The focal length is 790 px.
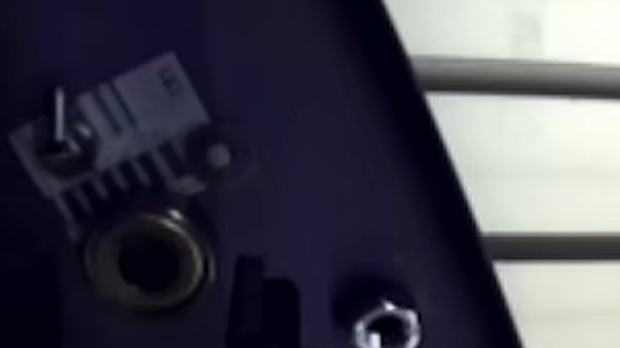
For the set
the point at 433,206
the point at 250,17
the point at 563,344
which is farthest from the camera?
the point at 563,344

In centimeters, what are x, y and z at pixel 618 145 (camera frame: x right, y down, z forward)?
(8.5, -0.8, 20.5)

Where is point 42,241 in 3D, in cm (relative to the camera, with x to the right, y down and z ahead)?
(-7.3, 1.8, 20.7)

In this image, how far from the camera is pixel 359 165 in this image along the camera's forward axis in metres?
0.200

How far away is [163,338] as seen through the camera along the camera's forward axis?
0.723 ft

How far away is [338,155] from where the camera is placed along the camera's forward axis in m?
0.199

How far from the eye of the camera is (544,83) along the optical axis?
201mm

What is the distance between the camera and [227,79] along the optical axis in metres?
0.189

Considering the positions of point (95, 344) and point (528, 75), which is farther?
point (95, 344)

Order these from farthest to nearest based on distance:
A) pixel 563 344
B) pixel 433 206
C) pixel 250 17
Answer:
pixel 563 344, pixel 433 206, pixel 250 17

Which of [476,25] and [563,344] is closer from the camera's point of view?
[476,25]

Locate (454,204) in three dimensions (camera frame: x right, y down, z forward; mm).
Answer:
(36, 8, 198)

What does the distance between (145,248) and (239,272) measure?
0.144ft

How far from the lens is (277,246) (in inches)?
8.22

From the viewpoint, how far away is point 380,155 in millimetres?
199

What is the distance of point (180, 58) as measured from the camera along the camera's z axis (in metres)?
0.187

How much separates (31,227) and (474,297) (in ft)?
0.404

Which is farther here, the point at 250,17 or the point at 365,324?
the point at 365,324

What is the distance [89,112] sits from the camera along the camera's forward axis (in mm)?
192

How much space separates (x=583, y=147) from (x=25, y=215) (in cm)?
15.1

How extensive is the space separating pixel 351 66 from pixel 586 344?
4.65 inches

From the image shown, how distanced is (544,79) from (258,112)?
75mm

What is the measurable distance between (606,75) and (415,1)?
2.28 inches
